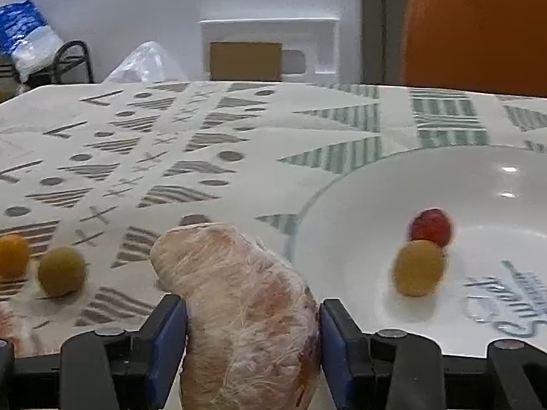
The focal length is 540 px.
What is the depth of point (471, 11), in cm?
65.2
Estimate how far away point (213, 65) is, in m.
1.770
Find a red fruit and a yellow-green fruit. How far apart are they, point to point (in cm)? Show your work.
Red fruit: pixel (431, 224), depth ≈ 26.2 cm
Yellow-green fruit: pixel (59, 267), depth ≈ 26.7 cm
Gap in the image plane ≈ 19.1 cm
Depth gap = 26.7 − 26.2 = 0.5 cm
Straight-line distance = √(gap in the image plane² + depth gap²) = √(19.1² + 0.5²) = 19.1 cm
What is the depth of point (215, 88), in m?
0.546
